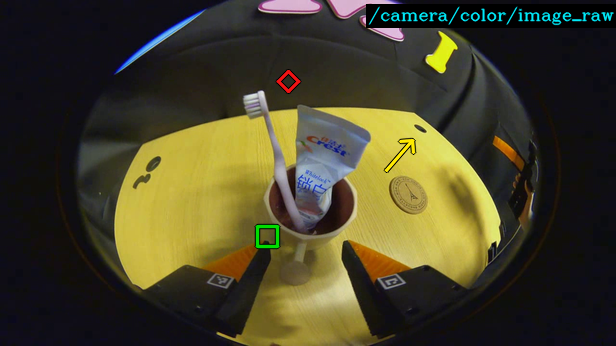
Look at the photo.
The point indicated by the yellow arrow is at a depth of 36.4 cm.
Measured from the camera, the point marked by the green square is 17.9 cm away.
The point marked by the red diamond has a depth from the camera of 27.6 cm.
